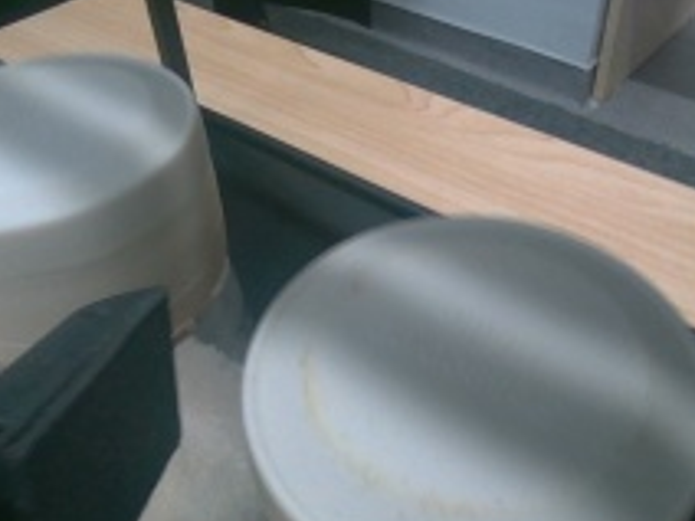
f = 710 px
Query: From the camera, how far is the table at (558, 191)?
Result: 360 mm
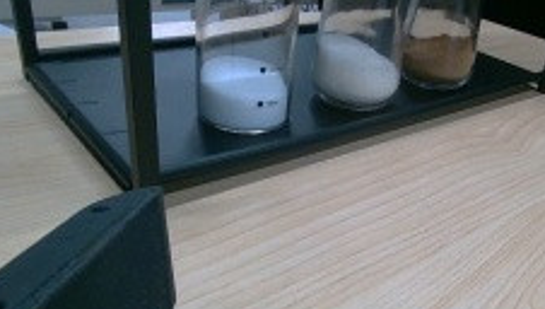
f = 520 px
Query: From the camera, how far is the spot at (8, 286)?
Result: 66 mm
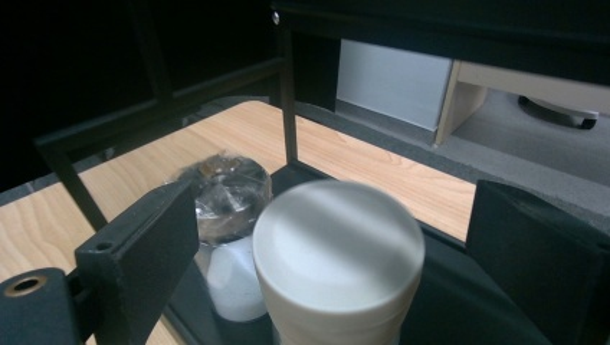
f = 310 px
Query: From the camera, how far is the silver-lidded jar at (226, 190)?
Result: 164 mm
